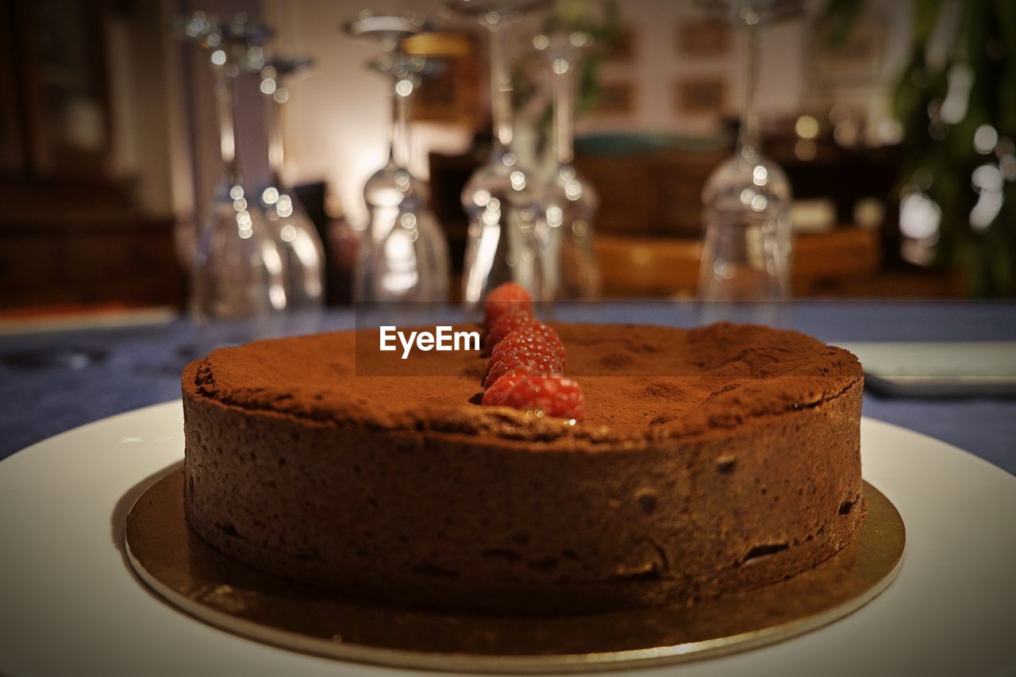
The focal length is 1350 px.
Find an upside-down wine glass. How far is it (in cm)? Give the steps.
Pixel: (231, 214)
Edges: (225, 22), (240, 336)
Span in the image = √((240 - 225)² + (336 - 22)²) = 314 px
Actual span ≈ 18.3 cm
Depth = focal length · actual span / span in the image = 1350 · 18.3 / 314 = 78.7 cm
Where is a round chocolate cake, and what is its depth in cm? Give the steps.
Pixel: (529, 482)
Edges: (188, 471), (859, 467)
Span in the image = √((859 - 188)² + (471 - 467)²) = 671 px
Actual span ≈ 21.5 cm
Depth = focal length · actual span / span in the image = 1350 · 21.5 / 671 = 43.3 cm
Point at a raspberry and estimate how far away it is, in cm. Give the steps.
Pixel: (547, 395)
Edges: (509, 390), (583, 402)
Span in the image = √((583 - 509)² + (402 - 390)²) = 75 px
Actual span ≈ 2.5 cm
Depth = focal length · actual span / span in the image = 1350 · 2.5 / 75 = 45.0 cm
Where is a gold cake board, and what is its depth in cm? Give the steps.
Pixel: (497, 632)
Edges: (137, 571), (875, 596)
Span in the image = √((875 - 137)² + (596 - 571)²) = 738 px
Actual span ≈ 21.7 cm
Depth = focal length · actual span / span in the image = 1350 · 21.7 / 738 = 39.7 cm
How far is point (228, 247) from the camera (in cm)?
82.1
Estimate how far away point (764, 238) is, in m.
0.801
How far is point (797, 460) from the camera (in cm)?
45.1
